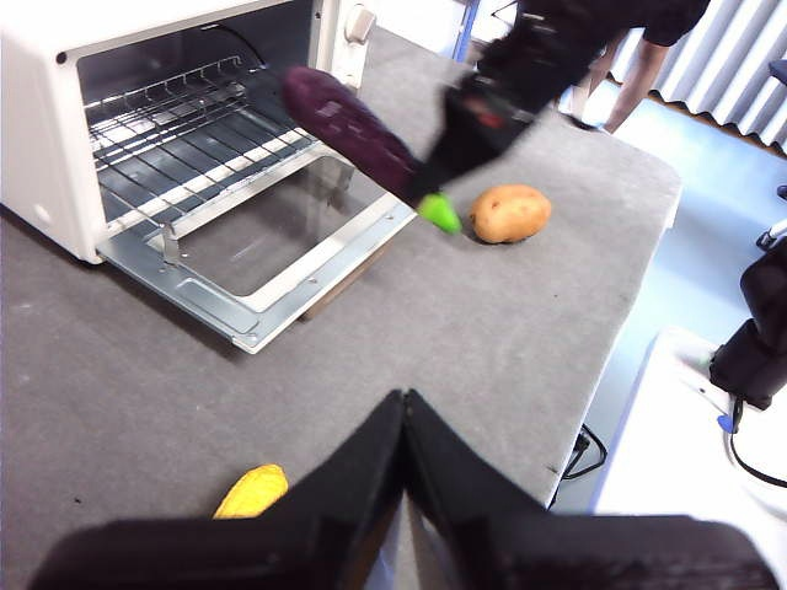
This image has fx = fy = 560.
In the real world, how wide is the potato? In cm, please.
6.3 cm
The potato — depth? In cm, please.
58.8 cm
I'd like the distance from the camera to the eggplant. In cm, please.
40.1 cm
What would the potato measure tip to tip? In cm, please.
9.0 cm
